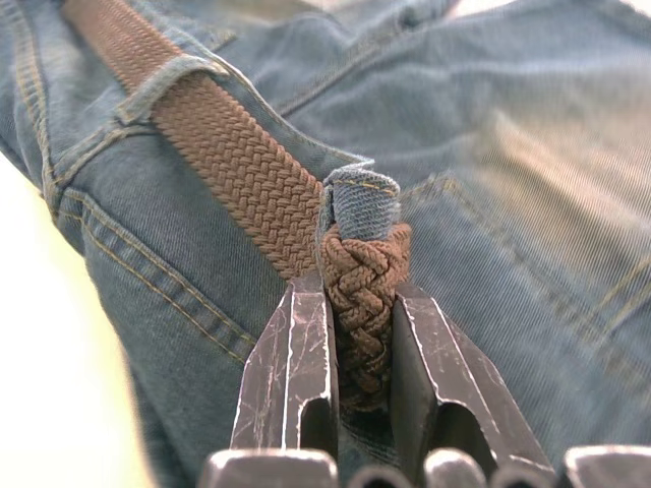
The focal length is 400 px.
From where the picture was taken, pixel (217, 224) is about 14.3 cm away.
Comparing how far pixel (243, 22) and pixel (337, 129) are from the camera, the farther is pixel (243, 22).
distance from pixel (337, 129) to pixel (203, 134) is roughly 7.2 cm
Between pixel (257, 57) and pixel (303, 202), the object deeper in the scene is pixel (257, 57).
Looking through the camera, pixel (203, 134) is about 13.7 cm away.
